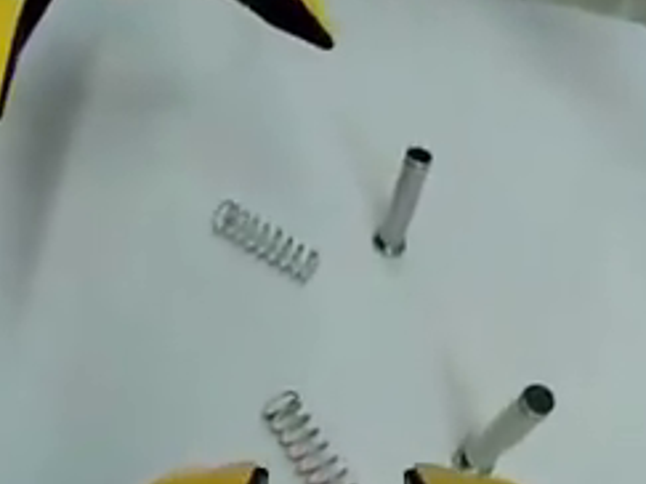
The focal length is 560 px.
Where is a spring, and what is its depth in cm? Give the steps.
Pixel: (235, 224)
Endpoints: (215, 211), (316, 272)
Apparent size = √((316 − 215)² + (272 − 211)²) = 118 px
Real size ≈ 5.9 cm
Distance from the camera = focal length × real size / apparent size = 560 × 5.9 / 118 = 28.0 cm
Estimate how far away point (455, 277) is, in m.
0.276
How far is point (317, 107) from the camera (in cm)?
36.2
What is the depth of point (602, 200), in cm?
35.2
